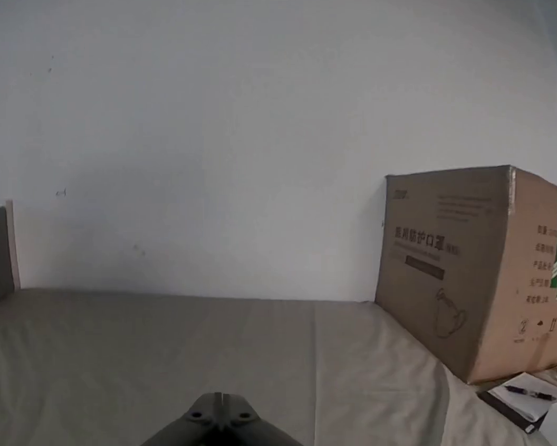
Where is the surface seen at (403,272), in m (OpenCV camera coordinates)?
(0.429, 0.152, 0.964)

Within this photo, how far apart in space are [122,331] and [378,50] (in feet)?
4.444

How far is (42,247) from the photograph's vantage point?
935 millimetres

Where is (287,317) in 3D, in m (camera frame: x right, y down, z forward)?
(0.034, 0.292, 0.907)

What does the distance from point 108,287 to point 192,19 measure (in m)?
1.096

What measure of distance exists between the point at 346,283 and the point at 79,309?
96.4 centimetres

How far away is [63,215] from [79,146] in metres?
0.275

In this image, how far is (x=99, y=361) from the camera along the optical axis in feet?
1.687

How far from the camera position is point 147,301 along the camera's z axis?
3.018 feet

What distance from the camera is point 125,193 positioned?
3.234ft

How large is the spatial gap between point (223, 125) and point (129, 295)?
70.1cm

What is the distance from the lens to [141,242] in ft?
3.298

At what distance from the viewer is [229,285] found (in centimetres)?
106.2

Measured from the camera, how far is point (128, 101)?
3.164ft

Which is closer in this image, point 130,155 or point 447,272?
point 447,272

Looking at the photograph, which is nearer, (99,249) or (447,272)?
(447,272)

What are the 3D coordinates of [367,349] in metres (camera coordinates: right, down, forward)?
(0.243, 0.316, 0.721)

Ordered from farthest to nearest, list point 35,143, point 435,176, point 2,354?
point 35,143 → point 435,176 → point 2,354

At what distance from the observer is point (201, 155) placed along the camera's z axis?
102.0 cm

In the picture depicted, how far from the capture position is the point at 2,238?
0.821m

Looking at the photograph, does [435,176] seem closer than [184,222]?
Yes

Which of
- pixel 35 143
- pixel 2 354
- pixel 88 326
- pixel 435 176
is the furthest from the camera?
pixel 35 143

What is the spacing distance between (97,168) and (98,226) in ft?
0.722
